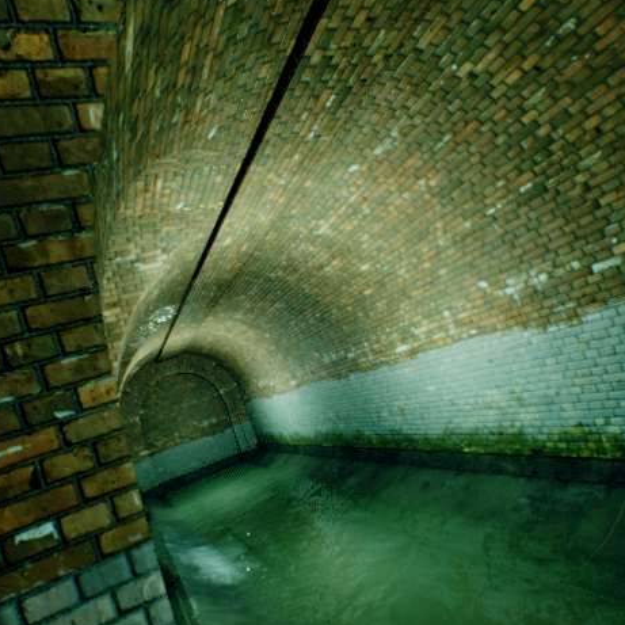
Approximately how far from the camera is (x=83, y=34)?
4.38 ft

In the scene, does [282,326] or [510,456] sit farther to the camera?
[282,326]

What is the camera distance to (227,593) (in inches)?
207

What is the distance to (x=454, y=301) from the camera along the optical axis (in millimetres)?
6060

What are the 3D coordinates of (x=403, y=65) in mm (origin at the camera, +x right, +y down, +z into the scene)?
(739, -2021, 3916)

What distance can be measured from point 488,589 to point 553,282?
128 inches

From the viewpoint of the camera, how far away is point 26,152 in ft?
4.28

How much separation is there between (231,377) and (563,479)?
12.8 metres

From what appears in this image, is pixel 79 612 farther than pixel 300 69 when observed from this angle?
No

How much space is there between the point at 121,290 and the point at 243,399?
1147cm

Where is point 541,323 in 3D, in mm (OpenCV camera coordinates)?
(2576, 157, 5080)

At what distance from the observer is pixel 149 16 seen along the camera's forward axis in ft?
5.67

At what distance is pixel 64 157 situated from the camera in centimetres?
135

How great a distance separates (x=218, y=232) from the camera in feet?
18.9

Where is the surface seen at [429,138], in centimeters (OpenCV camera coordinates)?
(116, -171, 468)

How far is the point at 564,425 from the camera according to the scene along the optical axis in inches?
201

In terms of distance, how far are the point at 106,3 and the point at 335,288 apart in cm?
666

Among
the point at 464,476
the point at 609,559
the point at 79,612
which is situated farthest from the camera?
the point at 464,476

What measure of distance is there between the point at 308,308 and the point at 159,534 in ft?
18.3

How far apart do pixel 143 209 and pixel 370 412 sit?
5.88m

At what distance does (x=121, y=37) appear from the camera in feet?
4.76

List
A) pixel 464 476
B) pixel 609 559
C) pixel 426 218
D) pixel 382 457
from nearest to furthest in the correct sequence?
pixel 609 559, pixel 426 218, pixel 464 476, pixel 382 457

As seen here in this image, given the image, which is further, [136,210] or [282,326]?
[282,326]
